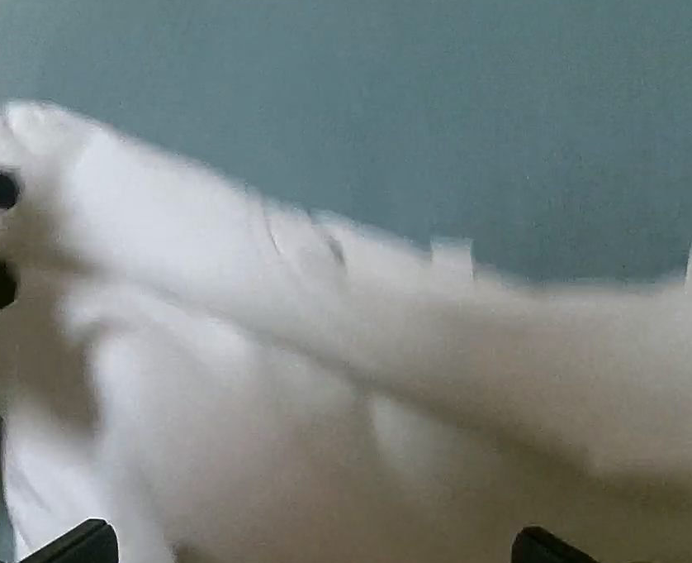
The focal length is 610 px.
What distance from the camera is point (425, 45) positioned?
22.8cm

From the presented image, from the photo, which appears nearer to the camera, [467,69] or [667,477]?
[667,477]

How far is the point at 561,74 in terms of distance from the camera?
7.91 inches

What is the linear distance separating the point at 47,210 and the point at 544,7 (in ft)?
0.819

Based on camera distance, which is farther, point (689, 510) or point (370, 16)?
point (370, 16)

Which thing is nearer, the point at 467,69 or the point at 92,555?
the point at 92,555

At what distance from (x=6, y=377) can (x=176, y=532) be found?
0.468 ft

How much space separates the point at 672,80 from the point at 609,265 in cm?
7.4

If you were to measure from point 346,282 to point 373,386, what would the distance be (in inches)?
1.51

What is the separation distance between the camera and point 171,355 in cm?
24.4

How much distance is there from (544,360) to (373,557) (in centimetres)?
8.6

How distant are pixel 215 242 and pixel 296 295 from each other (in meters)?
0.047

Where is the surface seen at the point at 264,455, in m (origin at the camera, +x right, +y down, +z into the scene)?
(-0.030, 0.063, 0.213)

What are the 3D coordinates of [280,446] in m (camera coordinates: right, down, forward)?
(-0.024, 0.059, 0.212)

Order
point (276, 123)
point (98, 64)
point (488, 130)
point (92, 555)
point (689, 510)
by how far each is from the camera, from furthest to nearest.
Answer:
point (98, 64) > point (276, 123) > point (488, 130) > point (689, 510) > point (92, 555)

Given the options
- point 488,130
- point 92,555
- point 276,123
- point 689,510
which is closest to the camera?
point 92,555

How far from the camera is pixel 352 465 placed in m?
0.199

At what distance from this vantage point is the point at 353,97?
0.236 meters

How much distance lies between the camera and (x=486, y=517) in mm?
176

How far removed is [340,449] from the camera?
7.97 inches

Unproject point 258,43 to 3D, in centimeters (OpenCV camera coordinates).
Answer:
(-3.9, -11.3, 26.8)

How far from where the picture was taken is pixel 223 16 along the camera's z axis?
0.933ft

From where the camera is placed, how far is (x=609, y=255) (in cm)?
18.0
